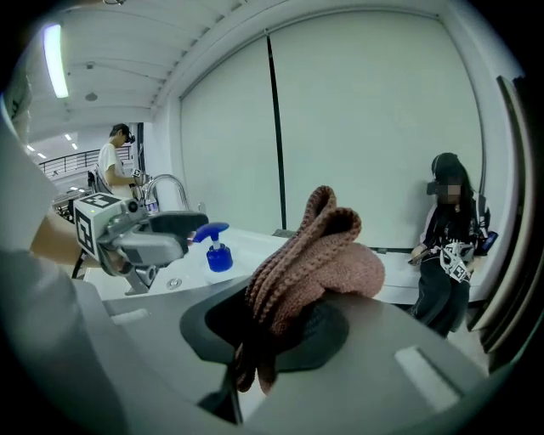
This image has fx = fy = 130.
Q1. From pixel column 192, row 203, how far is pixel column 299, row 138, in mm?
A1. 1876 millimeters.

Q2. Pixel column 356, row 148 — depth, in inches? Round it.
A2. 27 inches.

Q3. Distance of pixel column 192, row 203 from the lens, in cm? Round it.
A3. 190 centimeters.

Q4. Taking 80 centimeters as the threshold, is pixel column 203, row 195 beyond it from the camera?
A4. Yep.

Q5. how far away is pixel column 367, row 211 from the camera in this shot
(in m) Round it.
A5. 0.77 meters.

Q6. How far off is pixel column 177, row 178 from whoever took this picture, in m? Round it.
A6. 0.39 meters.

